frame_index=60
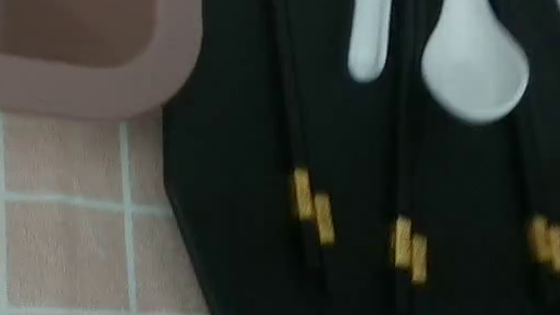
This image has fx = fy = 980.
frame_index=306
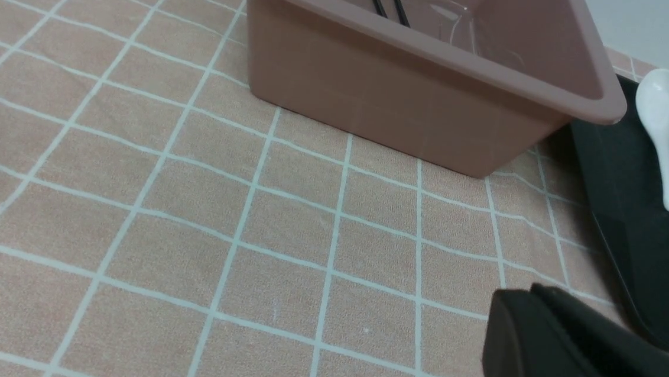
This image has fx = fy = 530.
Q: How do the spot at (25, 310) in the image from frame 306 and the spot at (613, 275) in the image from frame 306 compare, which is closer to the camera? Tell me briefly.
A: The spot at (25, 310) in the image from frame 306 sits closer.
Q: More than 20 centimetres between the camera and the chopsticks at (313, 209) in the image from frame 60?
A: Yes.
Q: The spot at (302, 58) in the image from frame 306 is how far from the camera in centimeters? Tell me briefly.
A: The depth is 28.3 centimetres.
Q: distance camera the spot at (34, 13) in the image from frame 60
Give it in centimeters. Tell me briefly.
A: Depth: 32.3 centimetres.
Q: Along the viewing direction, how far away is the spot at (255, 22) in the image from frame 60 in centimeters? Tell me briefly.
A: That's 38.7 centimetres.
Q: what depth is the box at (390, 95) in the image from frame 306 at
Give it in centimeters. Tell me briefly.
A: Roughly 29.2 centimetres.
